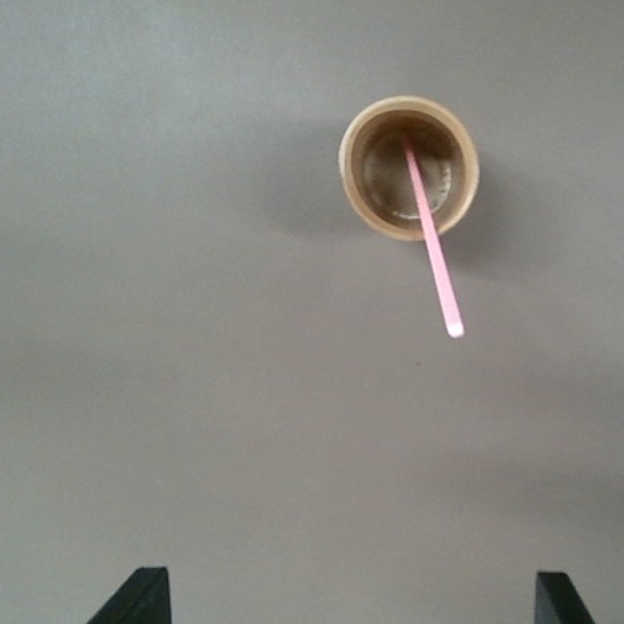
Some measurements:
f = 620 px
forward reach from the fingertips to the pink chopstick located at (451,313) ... 16 cm
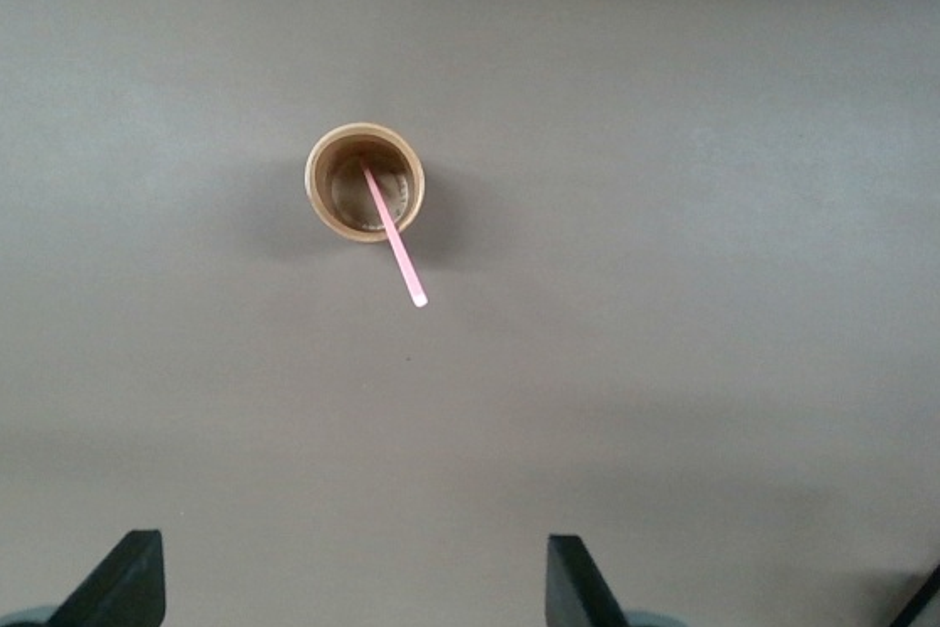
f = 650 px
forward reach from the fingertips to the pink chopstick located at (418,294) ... 24 cm
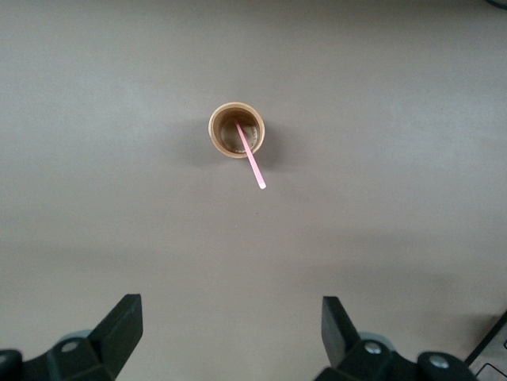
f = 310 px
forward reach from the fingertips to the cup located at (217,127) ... 34 cm
